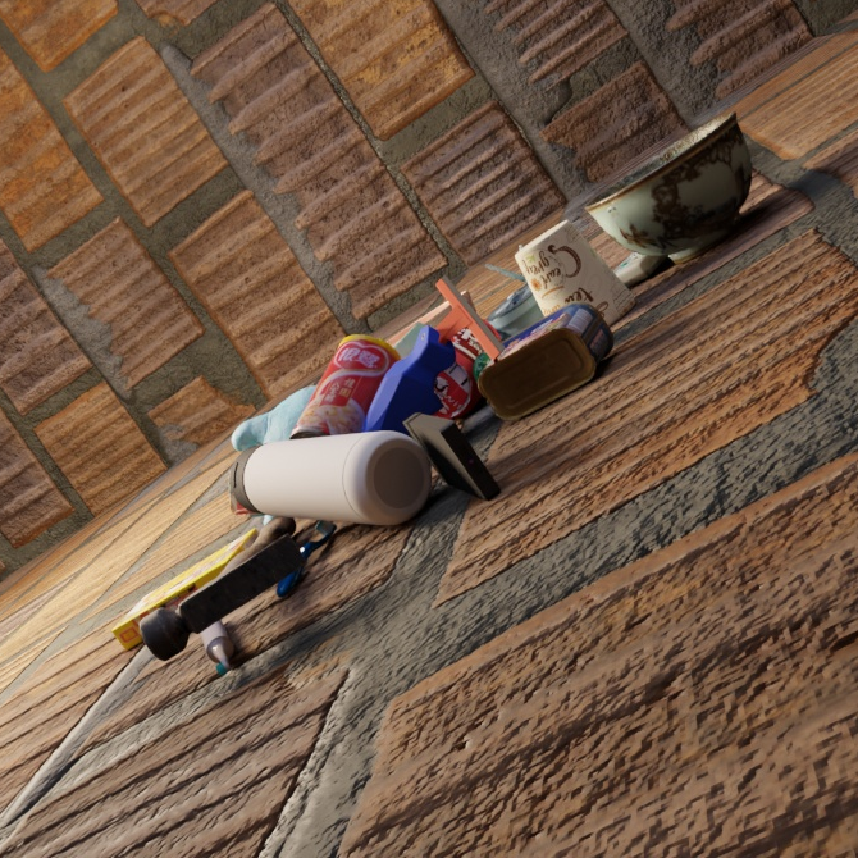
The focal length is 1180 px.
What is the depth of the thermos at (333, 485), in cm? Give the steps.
Edge pixels: (232, 478), (432, 478)
Actual size across the line of sight ≈ 16.1 cm
Apparent size = 432 − 232 = 200 px
Depth = focal length × actual size / apparent size = 1180 × 16.1 / 200 = 95.0 cm
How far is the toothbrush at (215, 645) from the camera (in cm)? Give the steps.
Edge pixels: (209, 626), (230, 670)
Actual size across the line of sight ≈ 3.5 cm
Apparent size = √((230 − 209)² + (670 − 626)²) = 49 px
Depth = focal length × actual size / apparent size = 1180 × 3.5 / 49 = 84.3 cm
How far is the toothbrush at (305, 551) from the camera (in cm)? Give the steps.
Edge pixels: (329, 522), (275, 596)
Actual size across the line of sight ≈ 7.2 cm
Apparent size = √((329 − 275)² + (596 − 522)²) = 92 px
Depth = focal length × actual size / apparent size = 1180 × 7.2 / 92 = 92.3 cm
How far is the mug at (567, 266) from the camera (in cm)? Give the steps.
Edge pixels: (539, 235), (614, 323)
Actual size across the line of sight ≈ 10.9 cm
Apparent size = √((614 − 539)² + (323 − 235)²) = 116 px
Depth = focal length × actual size / apparent size = 1180 × 10.9 / 116 = 110.9 cm
